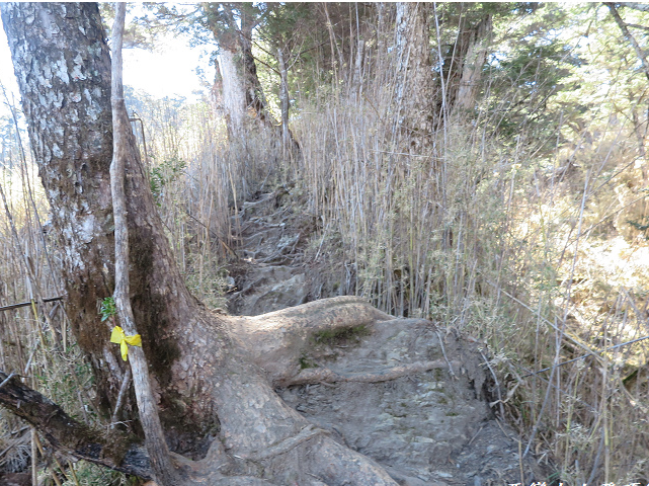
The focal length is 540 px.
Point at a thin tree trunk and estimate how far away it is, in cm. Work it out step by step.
Location: (123, 266)
Endpoints: (118, 3), (163, 485)
Size in the image = sqrt((163 - 118)^2 + (485 - 3)^2) = 484 px
Physical size: about 169.5 cm
Depth = focal length * physical size / size in the image = 540 * 169.5 / 484 = 189.1 cm
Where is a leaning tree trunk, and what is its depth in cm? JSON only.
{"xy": [196, 343], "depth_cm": 217.8}
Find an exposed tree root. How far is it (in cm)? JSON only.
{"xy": [295, 450], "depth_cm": 201.6}
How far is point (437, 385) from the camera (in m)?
2.379
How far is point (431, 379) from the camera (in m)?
2.406
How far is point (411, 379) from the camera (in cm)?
241.5
